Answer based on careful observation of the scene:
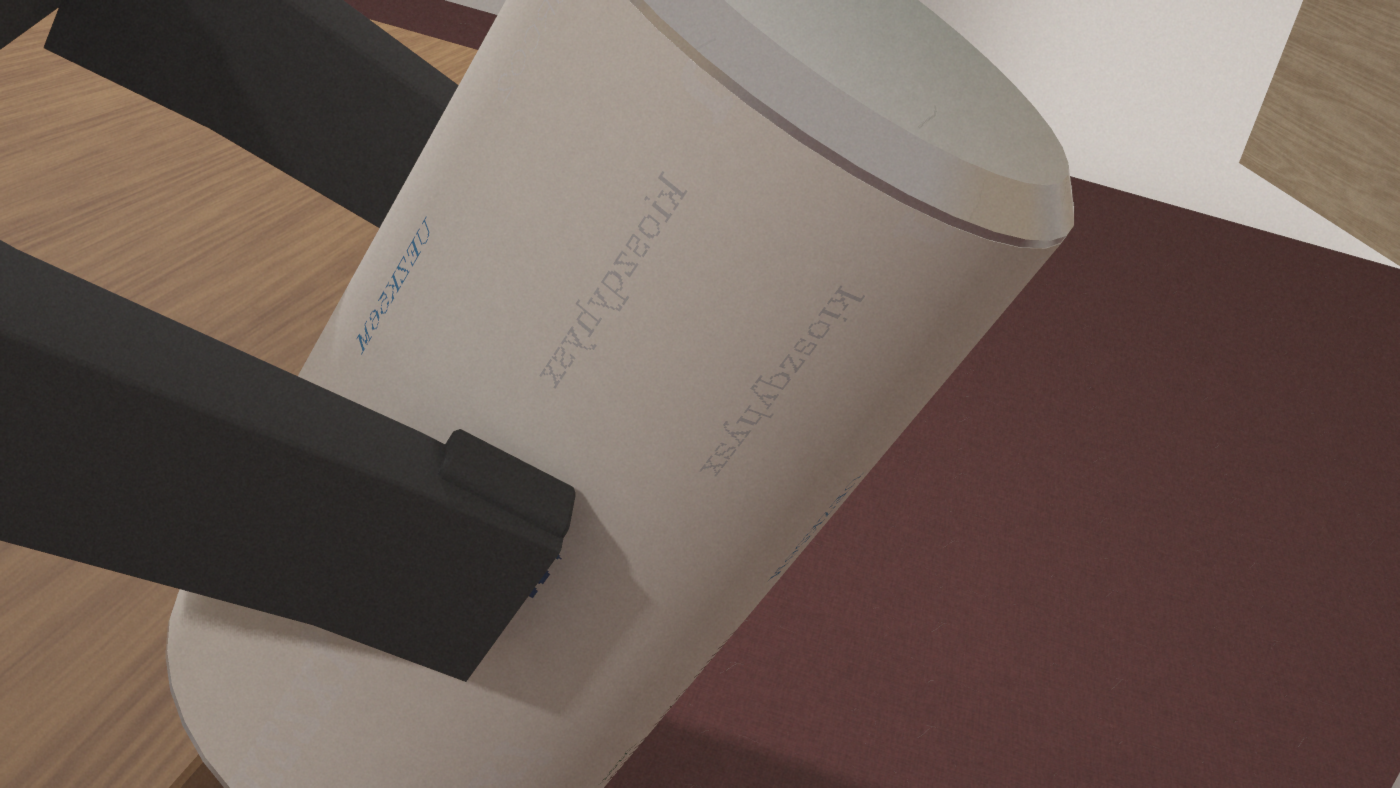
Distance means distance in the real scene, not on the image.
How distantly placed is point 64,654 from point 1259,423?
2718mm

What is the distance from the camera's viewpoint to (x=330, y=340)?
0.17 metres

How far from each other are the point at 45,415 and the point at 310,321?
2.129 ft

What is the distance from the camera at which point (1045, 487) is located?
2.36 meters

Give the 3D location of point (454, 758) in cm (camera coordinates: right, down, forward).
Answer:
(-2.9, 4.4, 17.5)

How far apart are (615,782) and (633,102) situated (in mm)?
1409

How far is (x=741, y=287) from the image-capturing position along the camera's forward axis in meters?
0.14

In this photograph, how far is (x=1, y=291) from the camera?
4.98 inches

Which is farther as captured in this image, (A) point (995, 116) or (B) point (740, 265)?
(A) point (995, 116)

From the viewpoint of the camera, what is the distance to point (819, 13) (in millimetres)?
151

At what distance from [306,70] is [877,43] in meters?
0.09

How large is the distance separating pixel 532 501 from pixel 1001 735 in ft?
5.42

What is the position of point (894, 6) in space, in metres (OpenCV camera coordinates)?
(0.023, -0.046, 0.174)

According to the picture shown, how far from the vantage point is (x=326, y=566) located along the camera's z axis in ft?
0.47

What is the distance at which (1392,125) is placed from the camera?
14.768 feet

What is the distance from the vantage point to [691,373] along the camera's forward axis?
14.5cm

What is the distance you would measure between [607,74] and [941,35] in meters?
0.06

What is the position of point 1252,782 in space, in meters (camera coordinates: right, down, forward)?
(0.659, 0.464, 1.740)

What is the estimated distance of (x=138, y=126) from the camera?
3.184 ft
